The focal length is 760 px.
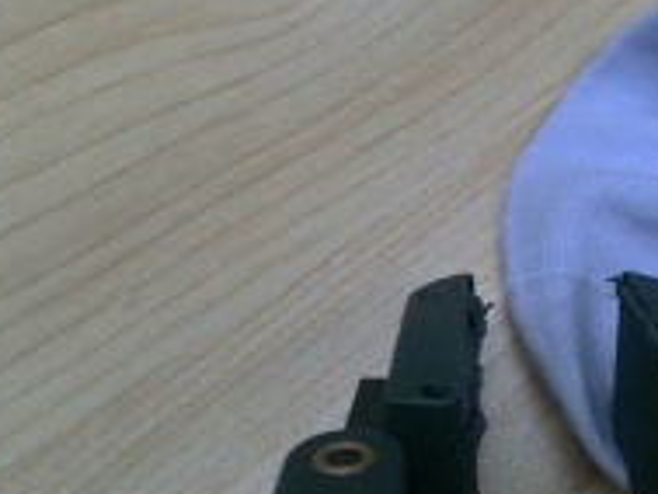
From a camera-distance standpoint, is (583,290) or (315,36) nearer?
(583,290)

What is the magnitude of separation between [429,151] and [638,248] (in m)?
0.04

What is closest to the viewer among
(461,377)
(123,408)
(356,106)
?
(461,377)

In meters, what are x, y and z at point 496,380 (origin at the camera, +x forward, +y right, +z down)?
(0.105, 0.024, 0.019)

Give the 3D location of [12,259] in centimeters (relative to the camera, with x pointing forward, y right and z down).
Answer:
(13.0, -4.9, 0.2)

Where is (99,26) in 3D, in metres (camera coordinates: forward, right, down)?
(0.151, -0.041, -0.040)

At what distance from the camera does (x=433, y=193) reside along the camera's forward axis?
126 mm

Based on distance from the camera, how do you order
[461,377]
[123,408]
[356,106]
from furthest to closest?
1. [356,106]
2. [123,408]
3. [461,377]

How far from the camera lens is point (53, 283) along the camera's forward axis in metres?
0.13

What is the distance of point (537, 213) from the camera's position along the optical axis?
0.327 ft

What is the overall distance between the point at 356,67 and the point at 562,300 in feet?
0.22

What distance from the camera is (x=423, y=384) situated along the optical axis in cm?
7.4

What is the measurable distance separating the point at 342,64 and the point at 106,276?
0.06 meters

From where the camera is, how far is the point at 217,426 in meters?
0.11

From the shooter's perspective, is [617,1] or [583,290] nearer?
[583,290]

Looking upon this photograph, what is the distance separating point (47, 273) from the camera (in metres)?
0.13

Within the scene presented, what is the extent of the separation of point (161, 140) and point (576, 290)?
7.8 cm

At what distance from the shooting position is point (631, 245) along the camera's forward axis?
9.4 cm

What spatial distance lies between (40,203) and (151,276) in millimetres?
24

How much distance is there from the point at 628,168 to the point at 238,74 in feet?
0.24

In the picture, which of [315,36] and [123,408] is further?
[315,36]

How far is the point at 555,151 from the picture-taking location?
122 mm

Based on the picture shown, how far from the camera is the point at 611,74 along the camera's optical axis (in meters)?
0.12
